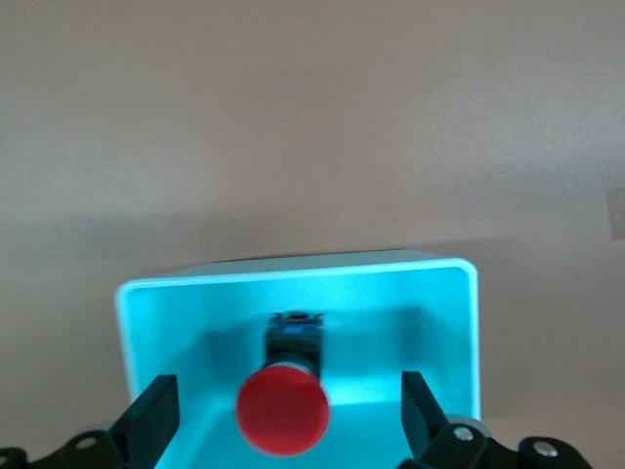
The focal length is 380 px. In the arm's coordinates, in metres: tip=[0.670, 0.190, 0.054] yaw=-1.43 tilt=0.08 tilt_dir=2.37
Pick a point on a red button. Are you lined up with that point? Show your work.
Red button: at (283, 411)
Where the gripper would land: (291, 381)
Gap right in the picture ≈ -0.001 m
Gap up in the picture ≈ -0.001 m
Picture right, in the arm's axes = (cos(yaw), sin(yaw)) = (cos(-1.43), sin(-1.43)) = (0.140, -0.990)
Picture up, in the arm's axes = (-sin(yaw), cos(yaw)) = (0.990, 0.140)
Move = gap right × picture right + gap up × picture up = -0.001 × (0.140, -0.990) + (-0.001) × (0.990, 0.140) = (-0.001, 0.001) m
New position = tip + move = (0.670, 0.190) + (-0.001, 0.001) = (0.669, 0.191) m
Distance to move = √((-0.001)² + 0.001²) = 0.001 m
Lined up (within 0.02 m)? 0.001 < 0.02, so yes
